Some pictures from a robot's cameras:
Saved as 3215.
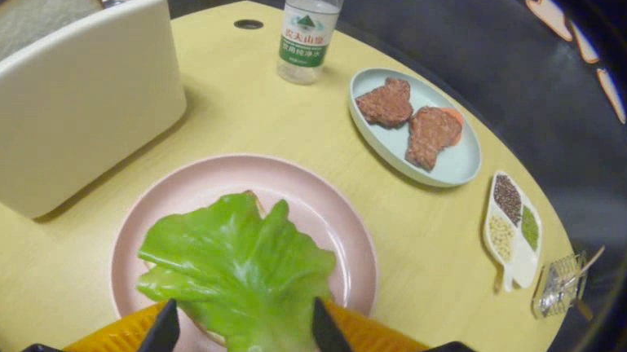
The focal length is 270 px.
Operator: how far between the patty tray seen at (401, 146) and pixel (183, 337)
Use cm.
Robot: 31.0 cm
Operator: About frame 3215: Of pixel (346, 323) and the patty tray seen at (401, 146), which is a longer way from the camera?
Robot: the patty tray seen at (401, 146)
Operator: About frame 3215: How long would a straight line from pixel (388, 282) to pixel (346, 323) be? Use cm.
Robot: 12.8 cm
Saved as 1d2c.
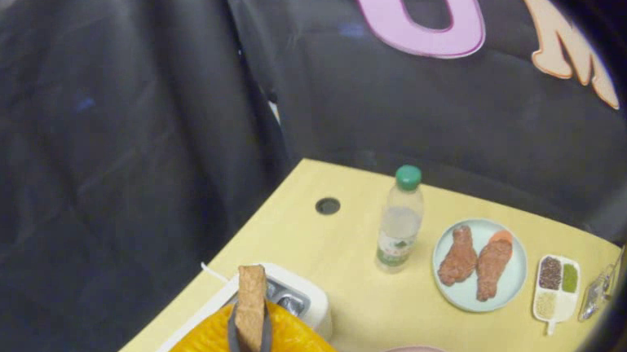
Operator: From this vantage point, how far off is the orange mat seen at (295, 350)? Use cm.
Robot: 8.4 cm
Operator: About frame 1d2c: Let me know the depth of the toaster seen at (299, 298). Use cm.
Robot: 24.2 cm
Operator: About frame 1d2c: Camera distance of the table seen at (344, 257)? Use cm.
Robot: 45.2 cm
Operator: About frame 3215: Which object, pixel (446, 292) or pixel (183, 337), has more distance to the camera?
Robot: pixel (446, 292)
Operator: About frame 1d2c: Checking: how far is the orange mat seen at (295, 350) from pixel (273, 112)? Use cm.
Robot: 74.6 cm
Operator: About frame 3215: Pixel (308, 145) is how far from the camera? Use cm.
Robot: 28.0 cm
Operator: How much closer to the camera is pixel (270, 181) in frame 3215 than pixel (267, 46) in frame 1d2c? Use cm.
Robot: 37.5 cm
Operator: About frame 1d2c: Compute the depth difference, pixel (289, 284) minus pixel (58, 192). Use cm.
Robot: -8.1 cm
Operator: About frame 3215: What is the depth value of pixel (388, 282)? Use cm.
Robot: 22.1 cm
